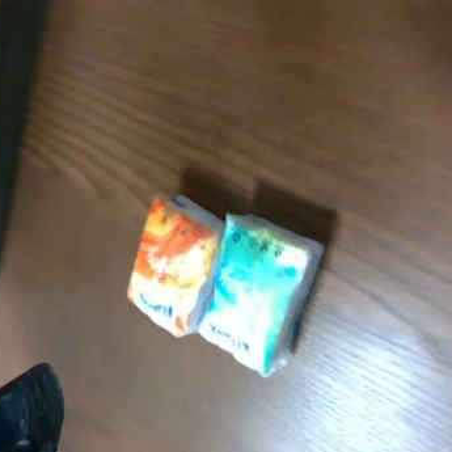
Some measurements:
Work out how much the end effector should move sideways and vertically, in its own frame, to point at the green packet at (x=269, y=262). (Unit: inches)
right 0.4 inches / down 1.2 inches
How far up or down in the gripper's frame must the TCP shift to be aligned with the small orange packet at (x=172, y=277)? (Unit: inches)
down 2.2 inches
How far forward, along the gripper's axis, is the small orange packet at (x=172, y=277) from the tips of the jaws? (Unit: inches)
5.7 inches
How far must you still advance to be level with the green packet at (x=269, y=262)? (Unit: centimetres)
11.7 centimetres
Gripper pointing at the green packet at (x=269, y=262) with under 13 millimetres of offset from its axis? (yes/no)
no
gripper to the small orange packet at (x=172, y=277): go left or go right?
left
